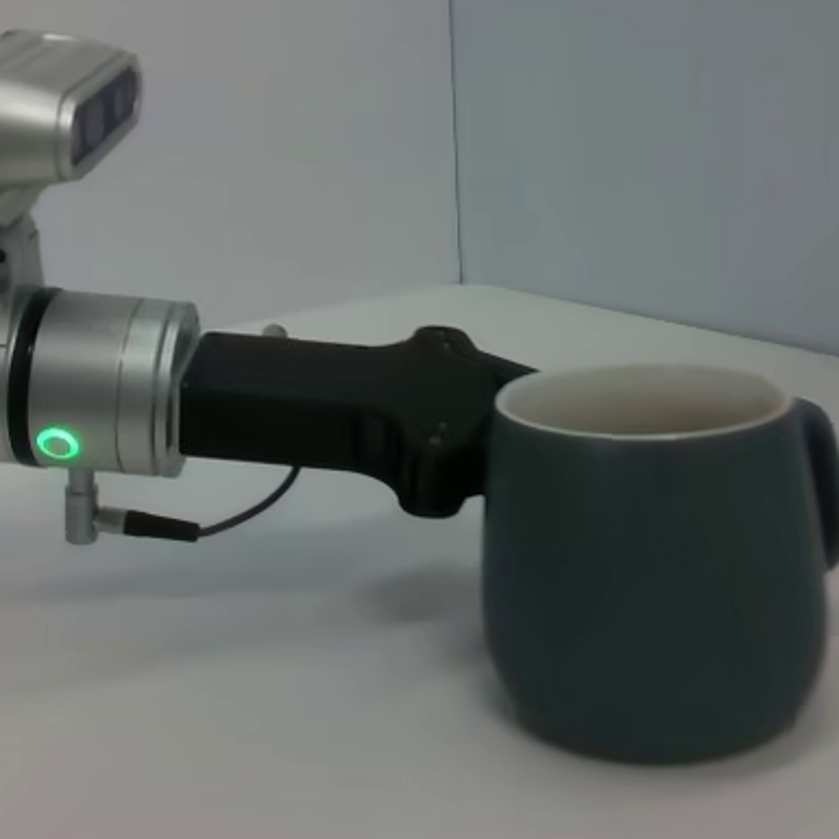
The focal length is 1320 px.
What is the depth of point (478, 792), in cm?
33.5
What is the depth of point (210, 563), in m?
0.500
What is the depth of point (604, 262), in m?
0.917
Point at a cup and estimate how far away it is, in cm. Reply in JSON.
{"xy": [665, 506], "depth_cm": 33.5}
